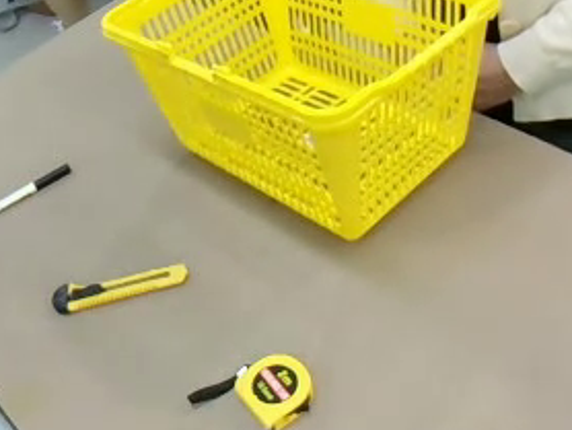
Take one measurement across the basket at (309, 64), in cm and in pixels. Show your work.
Physical span ≈ 39.1 cm
Opposite edges: (116, 9), (468, 126)
Span in the image = √((468 − 116)² + (126 − 9)²) = 371 px
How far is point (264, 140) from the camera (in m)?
0.686
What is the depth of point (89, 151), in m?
0.933
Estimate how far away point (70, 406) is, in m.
0.673
